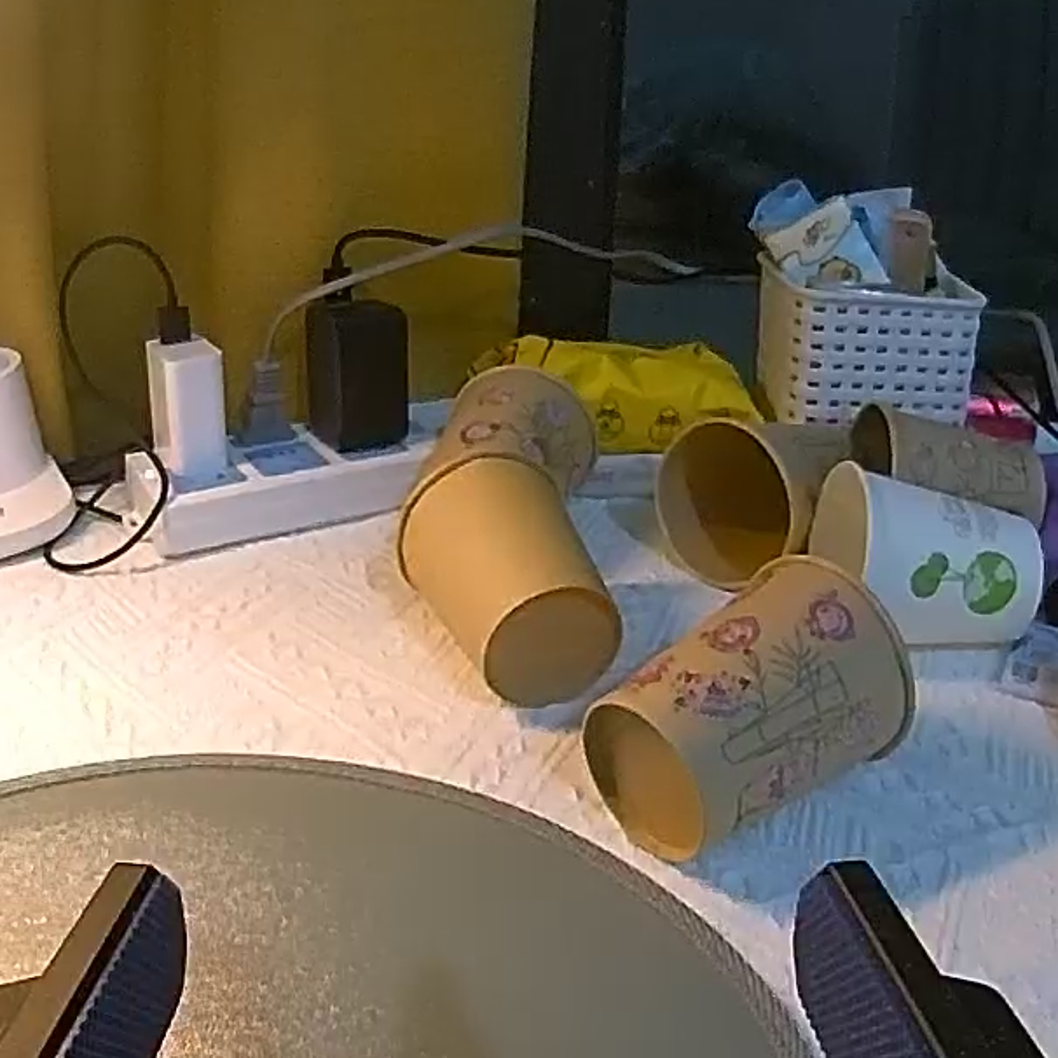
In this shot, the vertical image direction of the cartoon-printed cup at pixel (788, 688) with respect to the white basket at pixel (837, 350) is down.
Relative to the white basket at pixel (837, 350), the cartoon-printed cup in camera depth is closer.
